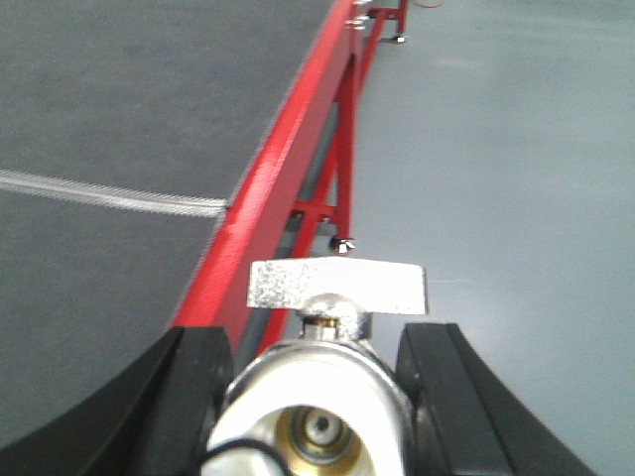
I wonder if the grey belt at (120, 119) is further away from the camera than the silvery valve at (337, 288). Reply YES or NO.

YES

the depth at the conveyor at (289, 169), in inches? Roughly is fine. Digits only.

24

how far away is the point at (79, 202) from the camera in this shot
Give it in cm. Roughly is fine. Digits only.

55

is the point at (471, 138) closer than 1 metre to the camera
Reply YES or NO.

NO

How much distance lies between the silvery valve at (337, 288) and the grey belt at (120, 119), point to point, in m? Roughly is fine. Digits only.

0.59

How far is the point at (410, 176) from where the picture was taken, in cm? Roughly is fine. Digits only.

166

